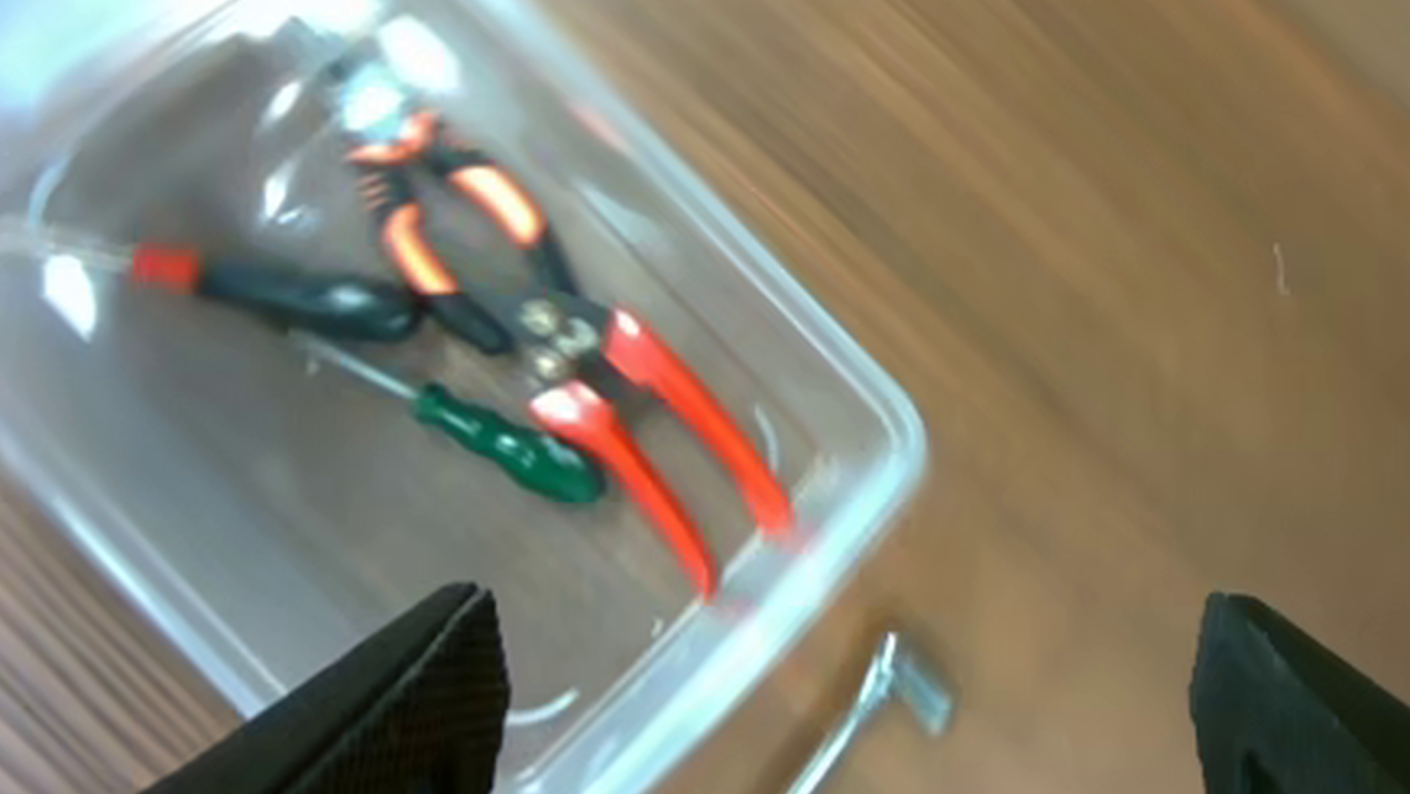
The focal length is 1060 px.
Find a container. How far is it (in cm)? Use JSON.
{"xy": [56, 95], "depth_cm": 37.7}
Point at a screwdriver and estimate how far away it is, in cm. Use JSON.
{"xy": [351, 306], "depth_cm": 37.5}
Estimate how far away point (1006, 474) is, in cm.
42.2
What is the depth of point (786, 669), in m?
0.39
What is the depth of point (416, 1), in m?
0.41
